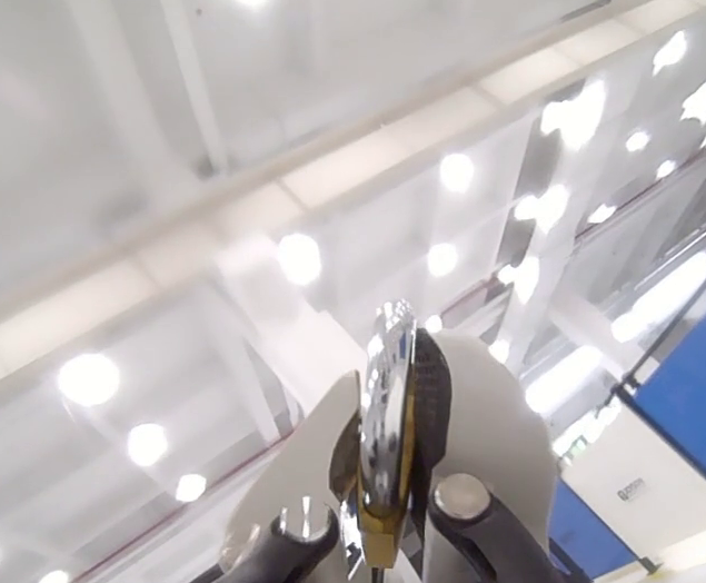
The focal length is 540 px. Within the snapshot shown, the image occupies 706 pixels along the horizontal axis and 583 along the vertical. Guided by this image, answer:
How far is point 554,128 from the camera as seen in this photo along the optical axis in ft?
15.746

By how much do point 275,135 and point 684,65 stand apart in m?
3.891

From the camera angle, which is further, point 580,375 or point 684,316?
point 580,375

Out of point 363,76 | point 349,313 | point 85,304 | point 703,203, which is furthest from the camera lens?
point 703,203

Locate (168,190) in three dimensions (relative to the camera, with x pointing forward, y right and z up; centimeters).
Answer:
(359.8, -114.6, 61.6)

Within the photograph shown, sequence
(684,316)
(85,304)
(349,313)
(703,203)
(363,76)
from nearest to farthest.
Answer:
(684,316) < (85,304) < (363,76) < (349,313) < (703,203)

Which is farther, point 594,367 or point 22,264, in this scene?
point 594,367

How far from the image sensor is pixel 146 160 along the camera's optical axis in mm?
3412

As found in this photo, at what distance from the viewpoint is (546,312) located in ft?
20.268

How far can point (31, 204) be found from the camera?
3.210 meters

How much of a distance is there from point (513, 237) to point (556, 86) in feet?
6.619

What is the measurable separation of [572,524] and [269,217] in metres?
3.181

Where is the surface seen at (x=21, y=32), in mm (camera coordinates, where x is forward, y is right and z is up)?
(2731, -1517, 1179)

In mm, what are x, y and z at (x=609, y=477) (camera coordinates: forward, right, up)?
(3391, 1774, -1267)

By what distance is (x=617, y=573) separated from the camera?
350.6 cm

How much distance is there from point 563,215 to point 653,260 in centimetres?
209.5

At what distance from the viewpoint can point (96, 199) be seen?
11.118ft

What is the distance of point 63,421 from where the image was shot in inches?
158.28

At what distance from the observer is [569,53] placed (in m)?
4.005

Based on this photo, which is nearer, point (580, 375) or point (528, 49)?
point (528, 49)

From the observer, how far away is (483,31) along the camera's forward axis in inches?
160.22

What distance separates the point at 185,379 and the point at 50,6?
2709mm

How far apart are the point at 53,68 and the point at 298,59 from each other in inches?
52.66
